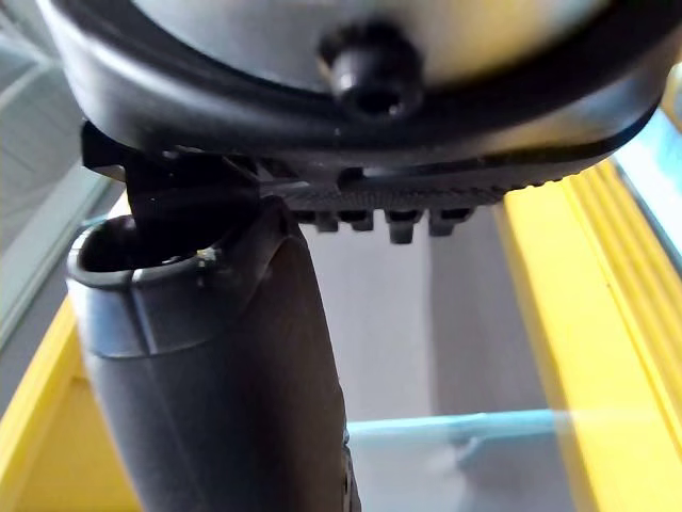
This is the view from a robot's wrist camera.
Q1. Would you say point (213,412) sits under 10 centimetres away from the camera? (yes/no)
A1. yes

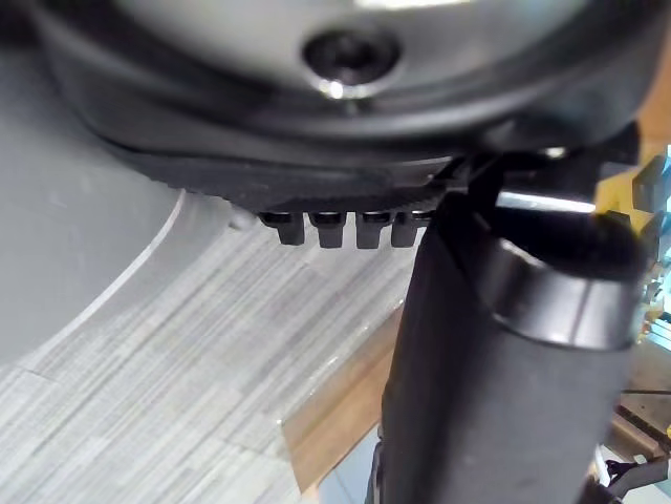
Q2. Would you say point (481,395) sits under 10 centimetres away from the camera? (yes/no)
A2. yes

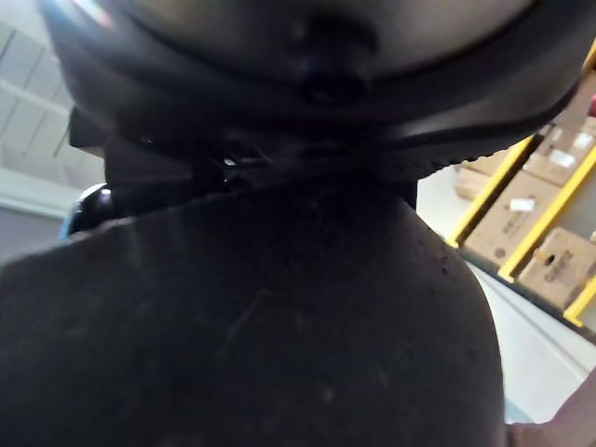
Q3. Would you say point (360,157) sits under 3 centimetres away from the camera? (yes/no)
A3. no

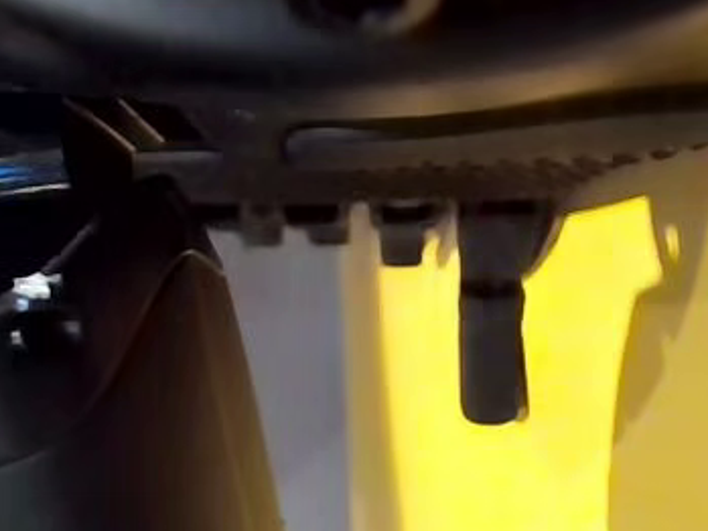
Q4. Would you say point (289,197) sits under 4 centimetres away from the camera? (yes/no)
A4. no

